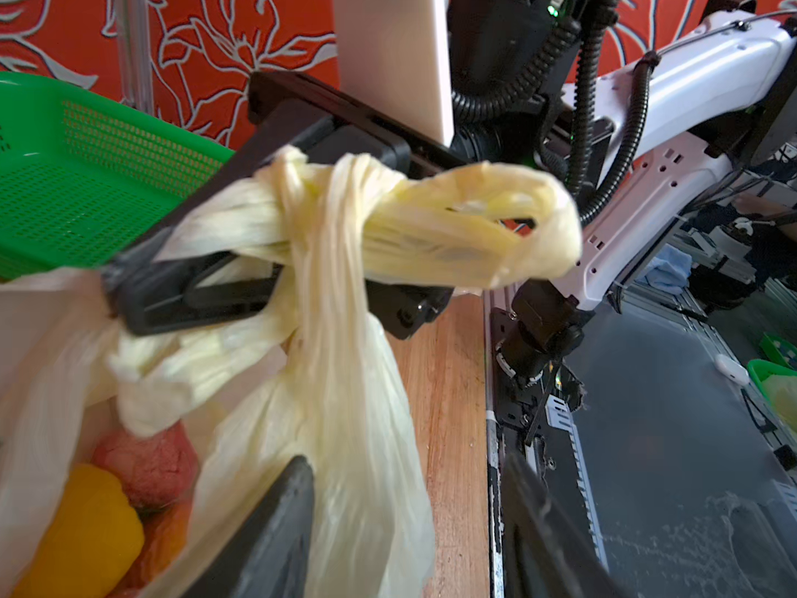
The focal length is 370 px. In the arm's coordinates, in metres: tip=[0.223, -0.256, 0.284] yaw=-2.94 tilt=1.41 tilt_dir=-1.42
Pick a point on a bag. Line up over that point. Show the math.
Bag: at (346, 221)
Where the gripper would land: (406, 471)
Offset right in the picture ≈ -0.029 m
Offset up in the picture ≈ 0.032 m
Picture right, in the arm's axes = (cos(yaw), sin(yaw)) = (cos(-2.94), sin(-2.94)) = (-0.980, -0.200)
Picture up, in the arm's axes = (-sin(yaw), cos(yaw)) = (0.200, -0.980)
Move = offset right × picture right + offset up × picture up = -0.029 × (-0.980, -0.200) + 0.032 × (0.200, -0.980) = (0.035, -0.026) m
New position = tip + move = (0.223, -0.256) + (0.035, -0.026) = (0.258, -0.282) m
Length of the move = √(0.035² + (-0.026)²) = 0.044 m
Lined up already (within 0.02 m)? 0.044 ≥ 0.02, so no
